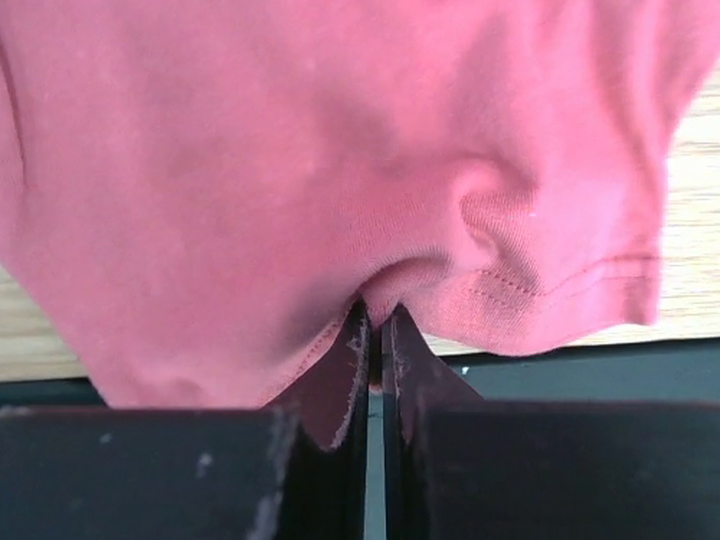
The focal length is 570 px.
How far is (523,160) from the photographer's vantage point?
0.14m

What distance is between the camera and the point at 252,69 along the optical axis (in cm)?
13.7

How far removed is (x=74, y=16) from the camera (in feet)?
0.43

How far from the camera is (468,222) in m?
0.15

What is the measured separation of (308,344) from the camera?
159 mm

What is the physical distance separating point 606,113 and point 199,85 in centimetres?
10.5

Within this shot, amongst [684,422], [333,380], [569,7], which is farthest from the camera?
[569,7]

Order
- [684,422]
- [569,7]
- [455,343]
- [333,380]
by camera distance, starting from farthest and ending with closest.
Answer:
[455,343]
[569,7]
[333,380]
[684,422]

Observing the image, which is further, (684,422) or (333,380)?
(333,380)

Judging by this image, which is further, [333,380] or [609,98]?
[609,98]

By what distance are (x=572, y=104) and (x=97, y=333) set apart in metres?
0.14

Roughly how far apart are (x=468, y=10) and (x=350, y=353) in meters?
0.09

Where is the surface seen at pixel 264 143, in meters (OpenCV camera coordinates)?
(-0.024, -0.032, 0.143)

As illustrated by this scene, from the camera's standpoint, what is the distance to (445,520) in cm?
3.3

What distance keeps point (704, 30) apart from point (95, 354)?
183 millimetres

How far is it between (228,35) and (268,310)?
0.07 meters

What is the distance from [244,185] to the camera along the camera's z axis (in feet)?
0.48

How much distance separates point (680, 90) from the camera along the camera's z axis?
145 millimetres

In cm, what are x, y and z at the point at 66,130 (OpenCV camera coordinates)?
(-7.1, -3.4, 14.0)

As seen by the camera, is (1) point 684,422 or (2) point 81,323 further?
(2) point 81,323

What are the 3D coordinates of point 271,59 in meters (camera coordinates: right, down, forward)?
(-0.021, -0.051, 0.136)

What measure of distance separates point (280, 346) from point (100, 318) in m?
0.05

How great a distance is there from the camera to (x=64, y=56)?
0.13 metres
